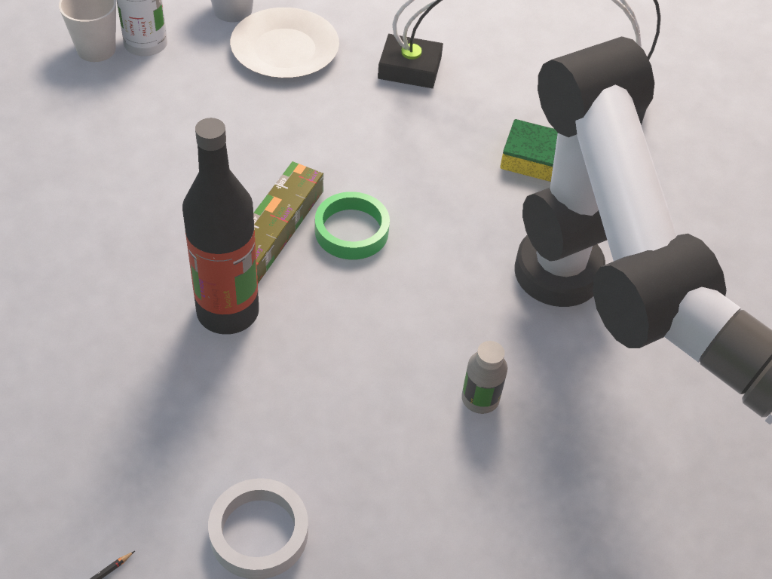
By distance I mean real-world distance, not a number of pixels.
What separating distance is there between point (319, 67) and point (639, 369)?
64.4 cm

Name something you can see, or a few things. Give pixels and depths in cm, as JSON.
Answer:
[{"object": "box", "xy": [284, 212], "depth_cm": 137.9}, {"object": "bottle", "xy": [485, 378], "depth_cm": 120.2}]

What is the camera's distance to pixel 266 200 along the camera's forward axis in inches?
54.73

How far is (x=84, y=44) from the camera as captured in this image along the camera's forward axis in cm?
155.8

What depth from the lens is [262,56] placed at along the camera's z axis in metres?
1.610

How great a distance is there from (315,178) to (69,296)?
344 millimetres

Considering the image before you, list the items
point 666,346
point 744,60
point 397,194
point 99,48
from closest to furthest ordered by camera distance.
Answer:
point 666,346, point 397,194, point 99,48, point 744,60

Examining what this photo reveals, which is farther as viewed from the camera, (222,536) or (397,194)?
(397,194)

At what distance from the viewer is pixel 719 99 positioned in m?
1.615

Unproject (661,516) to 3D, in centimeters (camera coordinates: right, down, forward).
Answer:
(30.0, 24.8, 118.5)

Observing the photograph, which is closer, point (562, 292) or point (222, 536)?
point (222, 536)

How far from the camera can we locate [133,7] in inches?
60.41

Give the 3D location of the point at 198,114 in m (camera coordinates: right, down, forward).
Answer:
(-0.264, -0.246, 1.532)

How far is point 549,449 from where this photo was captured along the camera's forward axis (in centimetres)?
122.9

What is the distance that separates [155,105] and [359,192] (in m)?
0.339

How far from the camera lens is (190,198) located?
1.155 meters

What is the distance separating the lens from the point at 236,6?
1.635 meters

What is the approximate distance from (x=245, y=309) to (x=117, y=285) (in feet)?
0.584
